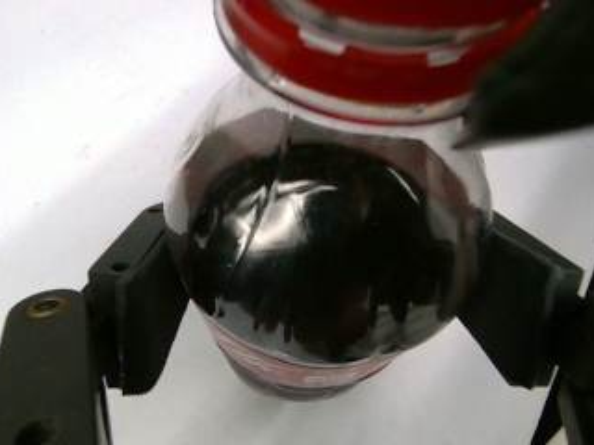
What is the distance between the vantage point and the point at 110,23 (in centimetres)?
29.2

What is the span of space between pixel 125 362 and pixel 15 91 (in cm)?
26.4

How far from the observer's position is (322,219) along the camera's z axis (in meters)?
0.07

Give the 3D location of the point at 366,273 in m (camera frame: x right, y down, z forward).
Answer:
(0.011, 0.008, 0.066)

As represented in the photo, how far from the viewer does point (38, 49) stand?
276 millimetres

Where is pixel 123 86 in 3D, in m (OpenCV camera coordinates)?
(-0.116, -0.091, 0.265)

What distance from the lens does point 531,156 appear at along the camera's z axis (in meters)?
0.26

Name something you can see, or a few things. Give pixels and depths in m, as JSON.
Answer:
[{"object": "cola bottle", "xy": [329, 251], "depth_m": 0.065}]

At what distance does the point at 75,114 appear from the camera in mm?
252

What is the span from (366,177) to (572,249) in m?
0.22

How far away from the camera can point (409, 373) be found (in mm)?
194

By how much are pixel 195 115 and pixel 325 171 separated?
213 mm

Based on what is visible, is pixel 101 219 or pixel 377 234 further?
pixel 101 219

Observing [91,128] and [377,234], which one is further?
[91,128]

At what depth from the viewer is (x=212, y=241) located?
0.227ft

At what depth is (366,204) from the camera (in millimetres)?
65

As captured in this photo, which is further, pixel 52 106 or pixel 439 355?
pixel 52 106

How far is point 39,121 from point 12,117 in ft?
0.06
